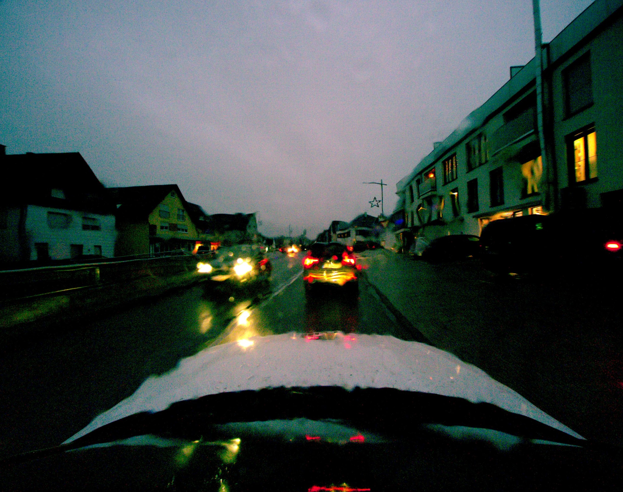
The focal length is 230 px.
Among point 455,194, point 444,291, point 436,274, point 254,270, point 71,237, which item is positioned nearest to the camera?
point 444,291

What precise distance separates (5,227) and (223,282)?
94.0 feet

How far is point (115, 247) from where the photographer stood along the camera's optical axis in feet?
112

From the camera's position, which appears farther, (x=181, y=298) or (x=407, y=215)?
(x=407, y=215)

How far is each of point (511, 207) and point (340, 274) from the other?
1325 centimetres

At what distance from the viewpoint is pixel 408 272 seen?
11055 millimetres

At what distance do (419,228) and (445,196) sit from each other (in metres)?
3.99

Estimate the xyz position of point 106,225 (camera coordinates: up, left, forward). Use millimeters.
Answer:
(2335, 26129, 29040)

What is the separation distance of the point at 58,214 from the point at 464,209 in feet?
128

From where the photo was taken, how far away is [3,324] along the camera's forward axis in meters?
4.22

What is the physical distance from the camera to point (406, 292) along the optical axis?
7.11 m

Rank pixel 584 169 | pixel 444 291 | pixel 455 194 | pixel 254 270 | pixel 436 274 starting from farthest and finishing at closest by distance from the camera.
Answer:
pixel 455 194
pixel 584 169
pixel 436 274
pixel 254 270
pixel 444 291

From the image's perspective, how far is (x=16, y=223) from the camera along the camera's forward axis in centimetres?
2139

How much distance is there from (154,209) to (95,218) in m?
8.09

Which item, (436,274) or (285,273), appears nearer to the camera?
(436,274)

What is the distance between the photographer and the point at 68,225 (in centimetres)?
2479

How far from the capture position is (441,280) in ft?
27.3

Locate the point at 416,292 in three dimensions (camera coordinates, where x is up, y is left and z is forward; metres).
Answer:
(-1.40, -2.98, 6.91)

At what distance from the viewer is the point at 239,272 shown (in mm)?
8202

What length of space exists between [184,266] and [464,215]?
20.2m

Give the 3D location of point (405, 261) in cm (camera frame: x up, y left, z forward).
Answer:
(-116, -642, 1665)

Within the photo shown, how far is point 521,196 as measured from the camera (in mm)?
13557
